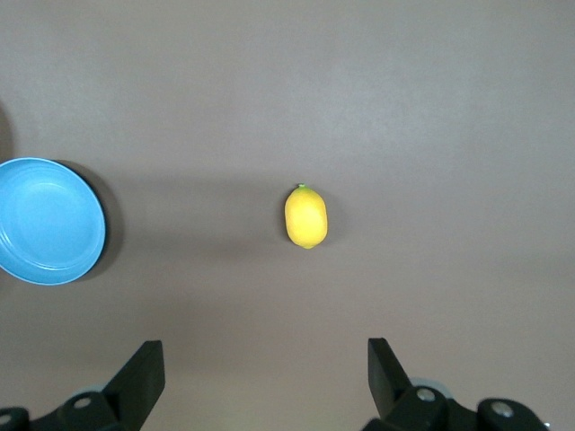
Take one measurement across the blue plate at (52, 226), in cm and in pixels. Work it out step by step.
Real size: about 19.1 cm
Opposite edges: (52, 162), (52, 285)
Size in the image = 285 - 162 = 123 px
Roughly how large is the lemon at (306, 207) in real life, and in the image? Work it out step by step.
Real size: about 8.9 cm
Opposite edges: (306, 185), (306, 248)
Size in the image = 248 - 185 = 63 px
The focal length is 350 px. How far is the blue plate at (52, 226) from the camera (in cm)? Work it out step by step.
Distance from the camera = focal length * real size / size in the image = 350 * 19.1 / 123 = 54.3 cm
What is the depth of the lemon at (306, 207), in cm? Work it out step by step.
Distance from the camera = focal length * real size / size in the image = 350 * 8.9 / 63 = 49.4 cm
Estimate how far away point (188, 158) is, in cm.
52.0
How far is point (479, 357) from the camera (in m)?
0.57
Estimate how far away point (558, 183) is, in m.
0.51
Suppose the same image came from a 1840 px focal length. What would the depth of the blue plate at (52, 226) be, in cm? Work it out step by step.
Distance from the camera = focal length * real size / size in the image = 1840 * 19.1 / 123 = 285.7 cm
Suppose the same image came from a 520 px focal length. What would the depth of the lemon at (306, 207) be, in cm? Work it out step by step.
Distance from the camera = focal length * real size / size in the image = 520 * 8.9 / 63 = 73.5 cm
